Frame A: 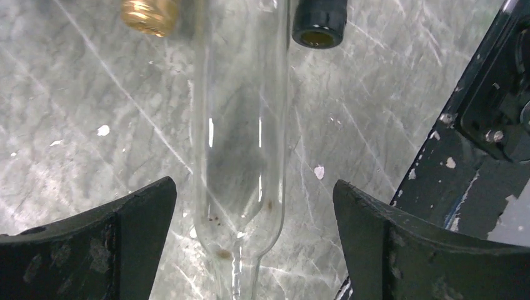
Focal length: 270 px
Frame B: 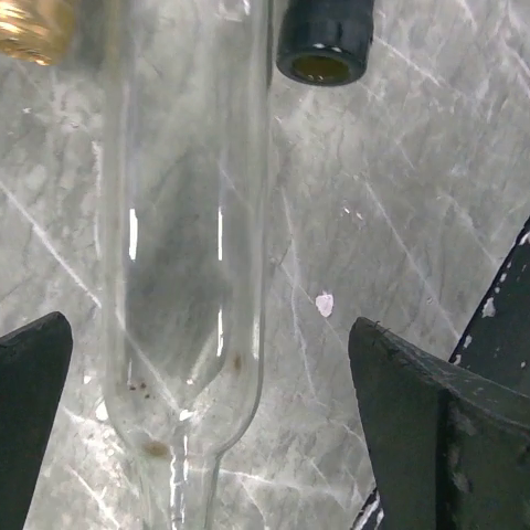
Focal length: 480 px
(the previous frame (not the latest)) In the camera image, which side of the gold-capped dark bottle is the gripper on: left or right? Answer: right
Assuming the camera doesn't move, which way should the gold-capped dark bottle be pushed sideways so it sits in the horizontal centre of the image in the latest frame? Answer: right
